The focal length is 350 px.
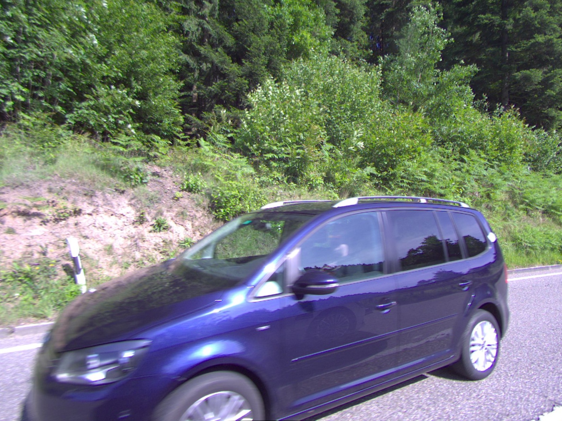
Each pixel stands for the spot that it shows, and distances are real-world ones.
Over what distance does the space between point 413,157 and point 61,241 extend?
9.98 meters

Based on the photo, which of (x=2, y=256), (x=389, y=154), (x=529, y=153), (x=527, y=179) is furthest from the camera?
(x=529, y=153)

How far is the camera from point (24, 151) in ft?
21.9

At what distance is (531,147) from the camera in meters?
18.7

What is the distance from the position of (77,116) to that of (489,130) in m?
15.3

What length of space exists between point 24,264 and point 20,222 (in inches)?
38.6

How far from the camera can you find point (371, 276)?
2.62 metres

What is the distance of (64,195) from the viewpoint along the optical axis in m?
6.05

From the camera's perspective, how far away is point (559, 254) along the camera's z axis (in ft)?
37.7

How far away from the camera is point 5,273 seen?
473 centimetres

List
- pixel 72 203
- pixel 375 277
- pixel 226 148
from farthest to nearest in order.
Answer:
pixel 226 148
pixel 72 203
pixel 375 277

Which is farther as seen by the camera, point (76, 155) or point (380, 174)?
point (380, 174)

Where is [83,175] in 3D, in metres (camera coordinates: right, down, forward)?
(-3.72, -0.63, 6.46)

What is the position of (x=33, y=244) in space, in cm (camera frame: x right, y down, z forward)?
(-375, 49, 516)

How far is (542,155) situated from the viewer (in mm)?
19837

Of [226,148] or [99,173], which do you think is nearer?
[99,173]

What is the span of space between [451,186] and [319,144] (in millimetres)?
4308

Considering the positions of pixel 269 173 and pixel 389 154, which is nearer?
pixel 269 173

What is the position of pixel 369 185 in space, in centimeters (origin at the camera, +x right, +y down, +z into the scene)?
(272, -75, 1072)

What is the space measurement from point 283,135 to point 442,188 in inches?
208

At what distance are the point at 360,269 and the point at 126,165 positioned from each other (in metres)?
6.24

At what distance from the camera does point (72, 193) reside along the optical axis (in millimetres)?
6146

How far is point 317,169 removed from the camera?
10411 millimetres
